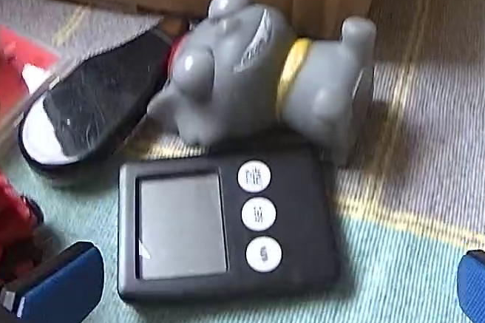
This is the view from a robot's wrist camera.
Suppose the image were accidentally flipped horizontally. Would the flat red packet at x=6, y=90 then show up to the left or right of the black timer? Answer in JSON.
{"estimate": "right"}
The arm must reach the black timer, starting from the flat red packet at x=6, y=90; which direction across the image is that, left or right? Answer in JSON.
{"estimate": "right"}
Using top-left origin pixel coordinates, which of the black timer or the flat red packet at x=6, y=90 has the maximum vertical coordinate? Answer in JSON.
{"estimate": "the black timer"}
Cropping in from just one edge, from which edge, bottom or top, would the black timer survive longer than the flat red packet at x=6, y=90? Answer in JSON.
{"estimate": "top"}
